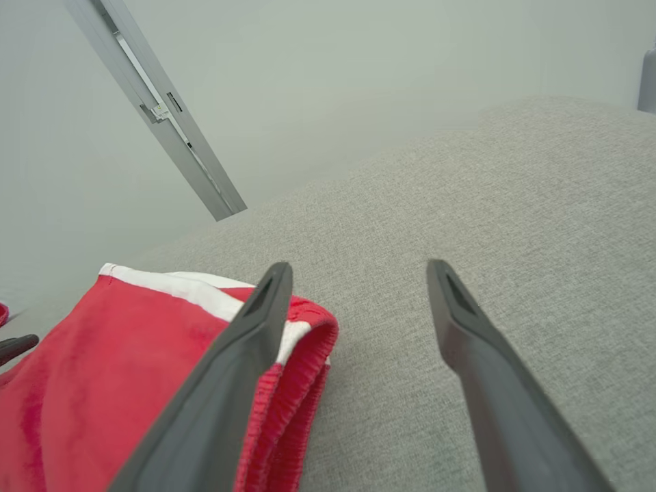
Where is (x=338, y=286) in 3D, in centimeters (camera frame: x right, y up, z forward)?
(0.8, -2.8, 23.7)

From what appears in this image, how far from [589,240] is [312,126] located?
1.855 feet

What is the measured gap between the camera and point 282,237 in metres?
0.320

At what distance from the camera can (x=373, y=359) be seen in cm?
18.5

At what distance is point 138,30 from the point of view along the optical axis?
1.809ft

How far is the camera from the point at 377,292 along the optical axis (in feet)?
0.723

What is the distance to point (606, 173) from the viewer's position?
0.765 feet

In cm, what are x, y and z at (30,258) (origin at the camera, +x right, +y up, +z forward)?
(-64.1, -2.7, 73.9)

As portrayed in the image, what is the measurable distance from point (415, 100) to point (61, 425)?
700 millimetres

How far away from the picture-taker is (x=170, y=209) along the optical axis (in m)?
0.725

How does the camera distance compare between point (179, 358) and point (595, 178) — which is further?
point (595, 178)

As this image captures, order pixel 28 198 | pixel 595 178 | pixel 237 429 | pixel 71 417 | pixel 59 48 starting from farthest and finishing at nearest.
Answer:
pixel 28 198
pixel 59 48
pixel 595 178
pixel 71 417
pixel 237 429

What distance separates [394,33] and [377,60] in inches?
2.08

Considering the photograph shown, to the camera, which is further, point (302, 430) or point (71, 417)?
point (71, 417)

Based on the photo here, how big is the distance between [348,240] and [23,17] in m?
0.654

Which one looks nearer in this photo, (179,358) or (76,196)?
(179,358)

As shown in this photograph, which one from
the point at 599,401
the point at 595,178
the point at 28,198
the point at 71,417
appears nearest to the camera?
the point at 599,401

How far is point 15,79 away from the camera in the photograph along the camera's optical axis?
561mm

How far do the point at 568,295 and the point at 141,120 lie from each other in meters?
0.699

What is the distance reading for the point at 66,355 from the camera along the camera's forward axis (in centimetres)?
24.5

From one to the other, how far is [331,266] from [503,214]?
132mm

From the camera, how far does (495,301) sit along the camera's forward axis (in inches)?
7.28

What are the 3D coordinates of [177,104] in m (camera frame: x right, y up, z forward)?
(-0.273, 0.257, 0.620)
